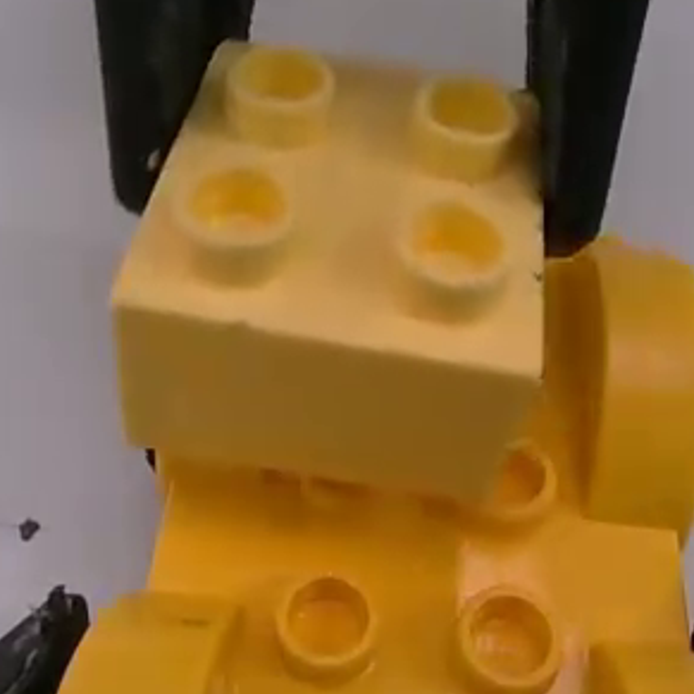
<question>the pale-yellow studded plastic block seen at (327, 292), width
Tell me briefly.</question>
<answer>Just about 3.2 centimetres.</answer>
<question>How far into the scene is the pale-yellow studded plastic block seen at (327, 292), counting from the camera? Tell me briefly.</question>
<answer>7.3 centimetres from the camera.</answer>
